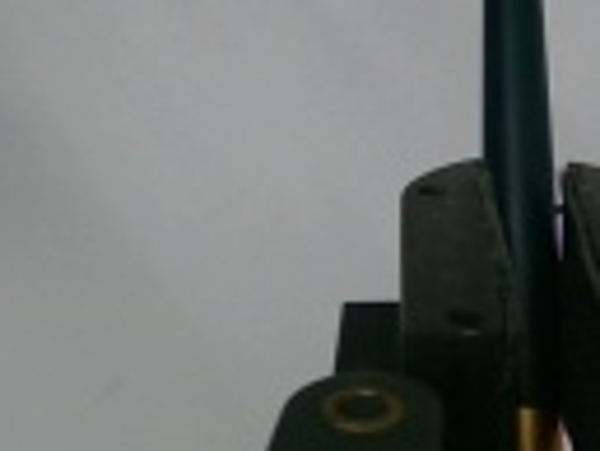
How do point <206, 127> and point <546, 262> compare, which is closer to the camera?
point <546, 262>
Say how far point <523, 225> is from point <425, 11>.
6.1 in
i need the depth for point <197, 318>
9.1 in
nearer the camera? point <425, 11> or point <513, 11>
point <513, 11>
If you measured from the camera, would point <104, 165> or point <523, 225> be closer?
point <523, 225>
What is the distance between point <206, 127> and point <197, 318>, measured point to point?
1.8 in
